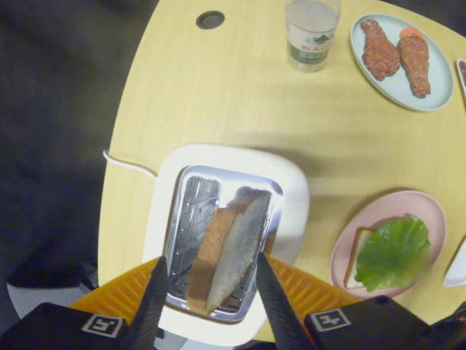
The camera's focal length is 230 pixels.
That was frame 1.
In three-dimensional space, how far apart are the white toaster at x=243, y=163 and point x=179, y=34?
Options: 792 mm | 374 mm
374 mm

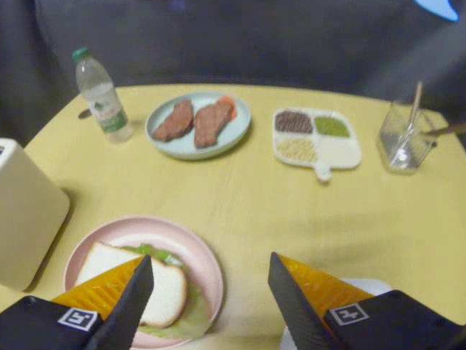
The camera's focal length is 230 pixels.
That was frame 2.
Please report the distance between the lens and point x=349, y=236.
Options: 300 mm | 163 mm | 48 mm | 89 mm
300 mm

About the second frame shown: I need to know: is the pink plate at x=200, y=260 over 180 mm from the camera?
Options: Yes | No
Yes

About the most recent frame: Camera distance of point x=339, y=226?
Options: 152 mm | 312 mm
312 mm

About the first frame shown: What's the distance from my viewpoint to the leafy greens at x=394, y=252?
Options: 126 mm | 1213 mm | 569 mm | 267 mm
267 mm

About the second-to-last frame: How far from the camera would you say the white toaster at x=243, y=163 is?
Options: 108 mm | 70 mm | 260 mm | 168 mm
168 mm

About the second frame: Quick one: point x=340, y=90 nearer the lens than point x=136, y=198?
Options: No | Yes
No

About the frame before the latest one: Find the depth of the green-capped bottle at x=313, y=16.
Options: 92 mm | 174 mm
174 mm

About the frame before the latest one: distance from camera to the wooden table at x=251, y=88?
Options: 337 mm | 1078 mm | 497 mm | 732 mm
337 mm

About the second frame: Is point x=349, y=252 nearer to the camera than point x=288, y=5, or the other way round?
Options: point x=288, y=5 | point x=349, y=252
point x=349, y=252

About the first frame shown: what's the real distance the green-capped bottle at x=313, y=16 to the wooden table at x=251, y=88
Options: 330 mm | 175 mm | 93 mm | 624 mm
175 mm

